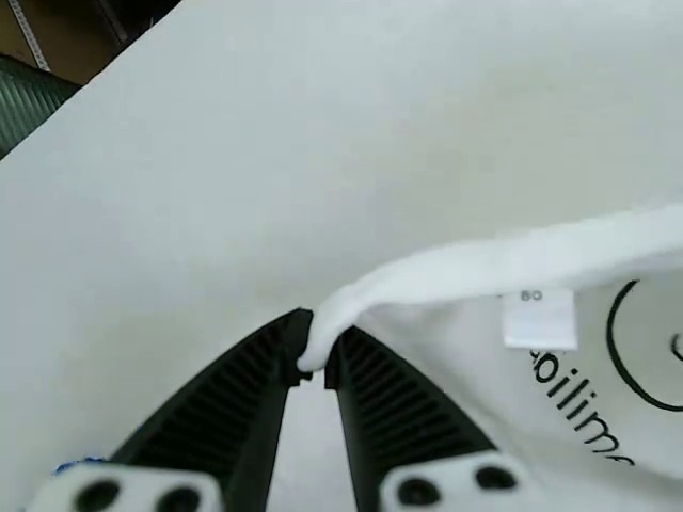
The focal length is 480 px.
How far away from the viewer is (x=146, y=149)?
344 mm

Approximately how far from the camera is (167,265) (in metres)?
0.33

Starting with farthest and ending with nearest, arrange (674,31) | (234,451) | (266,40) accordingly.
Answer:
(266,40), (674,31), (234,451)

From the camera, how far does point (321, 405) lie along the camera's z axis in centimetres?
28.7

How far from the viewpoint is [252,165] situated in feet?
1.05

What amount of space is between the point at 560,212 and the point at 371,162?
0.363 ft

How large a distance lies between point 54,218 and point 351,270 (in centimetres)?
23.4

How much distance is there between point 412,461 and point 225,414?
36 millimetres

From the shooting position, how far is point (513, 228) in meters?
0.27

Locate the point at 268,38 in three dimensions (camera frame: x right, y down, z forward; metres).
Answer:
(-0.049, -0.146, 0.324)

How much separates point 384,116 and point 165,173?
157 mm

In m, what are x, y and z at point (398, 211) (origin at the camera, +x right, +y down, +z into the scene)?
(0.034, -0.027, 0.287)

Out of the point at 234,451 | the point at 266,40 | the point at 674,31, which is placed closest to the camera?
the point at 234,451

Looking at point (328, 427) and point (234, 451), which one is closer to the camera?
point (234, 451)

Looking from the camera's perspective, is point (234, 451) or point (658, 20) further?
point (658, 20)

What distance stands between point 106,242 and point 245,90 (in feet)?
0.48

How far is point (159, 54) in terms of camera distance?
34.9cm

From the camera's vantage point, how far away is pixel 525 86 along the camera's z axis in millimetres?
273

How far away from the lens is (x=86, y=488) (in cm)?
7.1

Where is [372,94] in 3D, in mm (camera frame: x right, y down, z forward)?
(20, -100, 299)

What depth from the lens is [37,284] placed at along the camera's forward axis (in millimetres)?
360

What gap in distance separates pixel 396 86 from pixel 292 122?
0.228 feet
